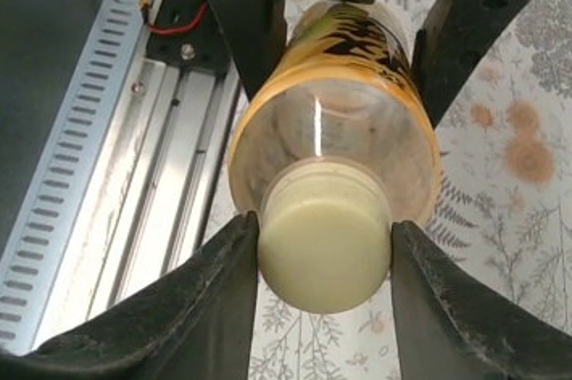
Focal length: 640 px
The pale yellowish bottle cap at column 324, row 234 — depth?
a: 8.2 centimetres b: 13.8 centimetres
Answer: b
